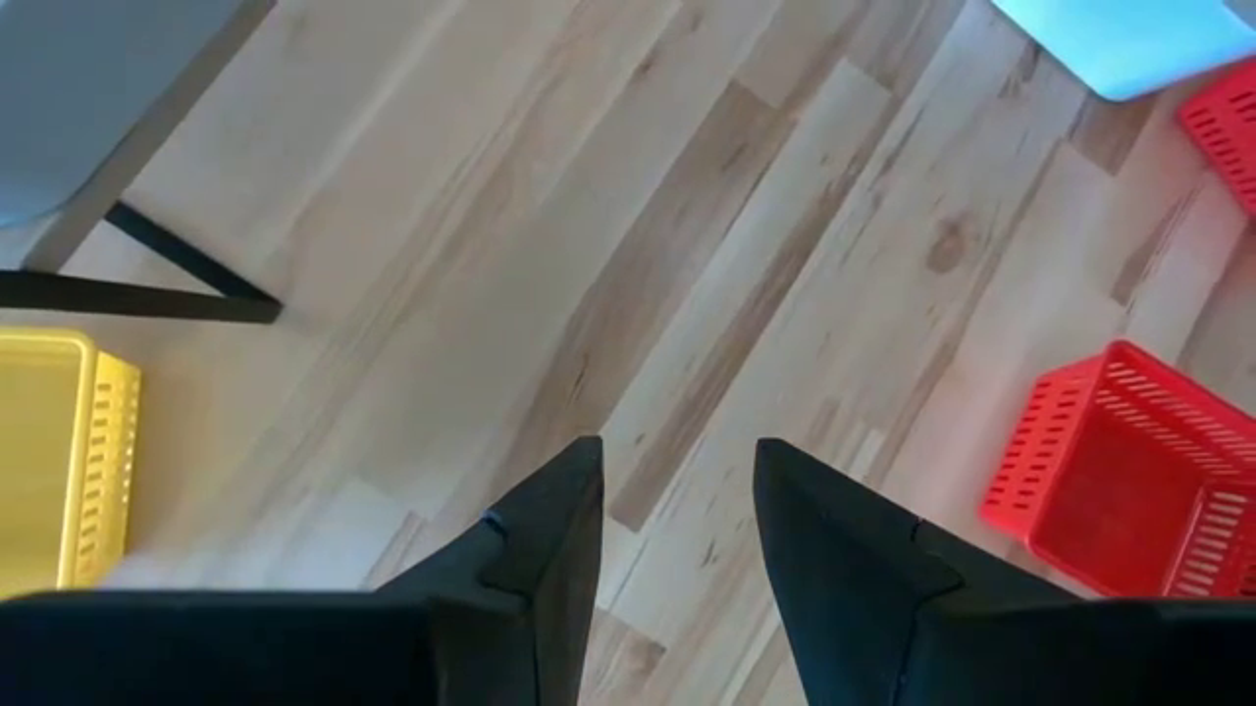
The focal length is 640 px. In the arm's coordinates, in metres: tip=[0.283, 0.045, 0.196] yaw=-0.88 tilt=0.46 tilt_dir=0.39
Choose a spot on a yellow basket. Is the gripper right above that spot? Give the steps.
Yellow basket: at (71, 548)
Going straight down, the gripper lands at: (592, 436)
Offset right in the picture ≈ -0.200 m
Offset up in the picture ≈ -0.040 m
Picture right, in the arm's axes = (cos(yaw), sin(yaw)) = (cos(-0.88), sin(-0.88)) = (0.637, -0.771)
Picture up, in the arm's axes = (-sin(yaw), cos(yaw)) = (0.771, 0.637)
Move = offset right × picture right + offset up × picture up = -0.200 × (0.637, -0.771) + (-0.040) × (0.771, 0.637) = (-0.158, 0.129) m
Target = tip + move = (0.283, 0.045) + (-0.158, 0.129) = (0.125, 0.174) m
Distance to move = √((-0.158)² + 0.129²) = 0.204 m
Lined up (within 0.02 m)? 0.204 ≥ 0.02, so no
